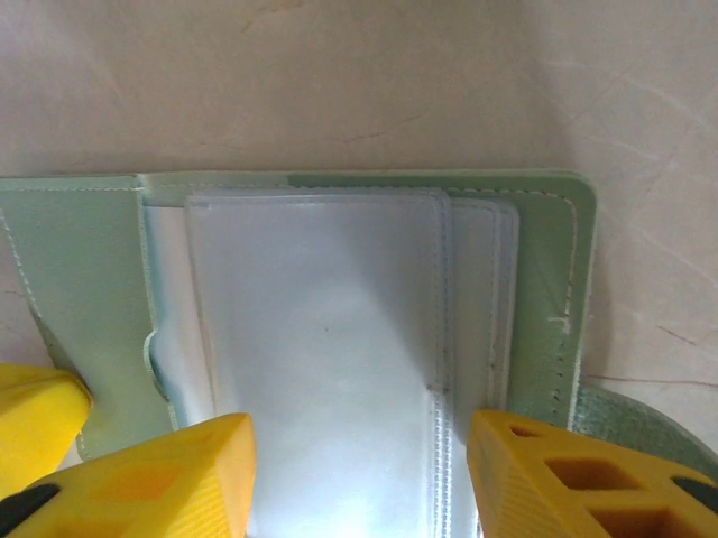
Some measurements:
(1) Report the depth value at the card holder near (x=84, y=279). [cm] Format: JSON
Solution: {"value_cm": 12.3}
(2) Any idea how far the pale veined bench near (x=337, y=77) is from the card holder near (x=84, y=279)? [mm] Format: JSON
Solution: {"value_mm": 91}
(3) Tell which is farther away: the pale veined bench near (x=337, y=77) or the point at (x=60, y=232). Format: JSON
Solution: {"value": "point at (x=60, y=232)"}
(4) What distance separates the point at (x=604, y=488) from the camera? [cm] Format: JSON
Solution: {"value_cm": 6.9}
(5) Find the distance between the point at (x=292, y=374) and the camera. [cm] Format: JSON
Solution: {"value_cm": 9.9}
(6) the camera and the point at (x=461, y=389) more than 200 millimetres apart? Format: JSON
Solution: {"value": false}
